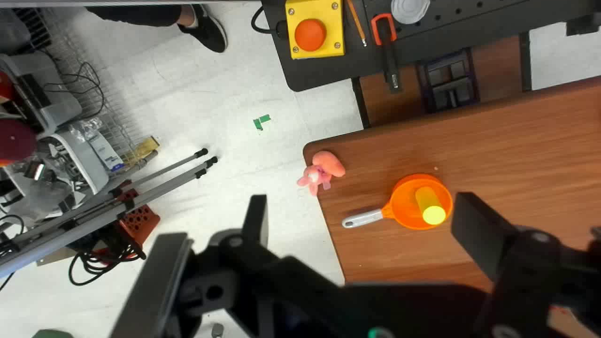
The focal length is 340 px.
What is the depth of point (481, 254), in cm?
13.7
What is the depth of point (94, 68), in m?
1.376
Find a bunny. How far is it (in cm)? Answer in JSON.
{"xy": [328, 164], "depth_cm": 52.2}
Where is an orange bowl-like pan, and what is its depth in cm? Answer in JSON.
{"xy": [408, 221], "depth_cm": 53.9}
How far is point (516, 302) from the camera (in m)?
0.078
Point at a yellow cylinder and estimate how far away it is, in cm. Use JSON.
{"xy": [429, 206], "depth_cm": 48.6}
